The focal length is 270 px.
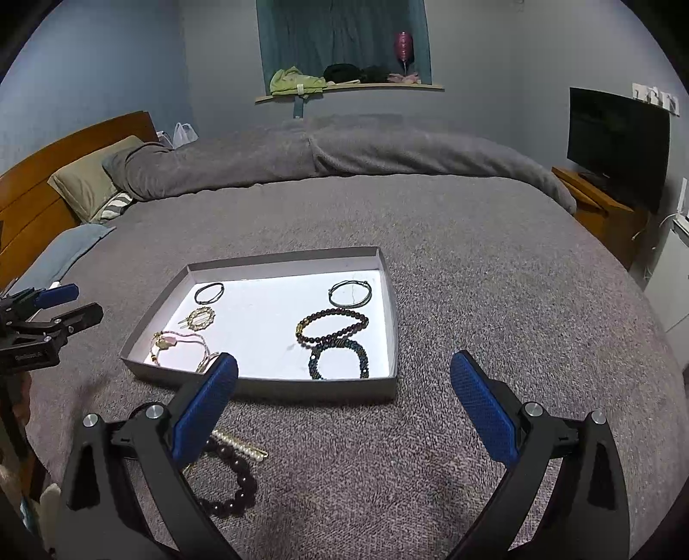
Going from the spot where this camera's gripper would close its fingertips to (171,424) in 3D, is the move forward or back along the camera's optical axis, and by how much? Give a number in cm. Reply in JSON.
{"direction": "back", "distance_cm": 7.0}

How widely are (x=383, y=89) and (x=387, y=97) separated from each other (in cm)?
7.9

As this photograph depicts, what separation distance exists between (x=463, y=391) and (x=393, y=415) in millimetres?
116

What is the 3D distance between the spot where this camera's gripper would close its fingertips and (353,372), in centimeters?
10.8

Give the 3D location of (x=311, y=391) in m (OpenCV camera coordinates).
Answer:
(-0.023, 0.086, 0.196)

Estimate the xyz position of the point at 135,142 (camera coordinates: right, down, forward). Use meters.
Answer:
(-1.273, -0.865, 1.089)

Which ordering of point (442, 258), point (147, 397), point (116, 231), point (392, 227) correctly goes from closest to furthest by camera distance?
point (147, 397), point (442, 258), point (392, 227), point (116, 231)

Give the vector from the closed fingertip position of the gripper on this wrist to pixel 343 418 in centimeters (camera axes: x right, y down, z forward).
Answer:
(0.1, 7.2, 6.4)

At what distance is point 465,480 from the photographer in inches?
5.58

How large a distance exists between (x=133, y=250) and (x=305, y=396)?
25.59 inches

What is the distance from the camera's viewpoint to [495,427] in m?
0.065

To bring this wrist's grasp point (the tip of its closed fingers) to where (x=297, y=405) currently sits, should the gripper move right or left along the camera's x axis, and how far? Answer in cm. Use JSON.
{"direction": "left", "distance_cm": 3.8}

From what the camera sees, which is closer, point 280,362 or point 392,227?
point 280,362

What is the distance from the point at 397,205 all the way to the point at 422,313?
0.315m

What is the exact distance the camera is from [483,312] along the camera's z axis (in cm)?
25.8

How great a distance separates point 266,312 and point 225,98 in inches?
99.48

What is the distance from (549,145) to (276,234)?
201.8 centimetres

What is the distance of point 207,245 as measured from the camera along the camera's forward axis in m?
0.486

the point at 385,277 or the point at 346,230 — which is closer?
the point at 385,277

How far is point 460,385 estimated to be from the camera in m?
0.097

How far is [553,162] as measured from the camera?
1277 millimetres

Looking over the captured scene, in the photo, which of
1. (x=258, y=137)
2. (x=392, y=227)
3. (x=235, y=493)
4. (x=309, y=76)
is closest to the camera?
(x=235, y=493)

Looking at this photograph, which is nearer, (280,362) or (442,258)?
(280,362)

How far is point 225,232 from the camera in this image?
0.521 metres

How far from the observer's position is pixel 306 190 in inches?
26.07

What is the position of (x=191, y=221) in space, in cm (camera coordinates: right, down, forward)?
(-40.2, -16.3, 61.9)

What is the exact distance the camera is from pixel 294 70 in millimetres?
1939
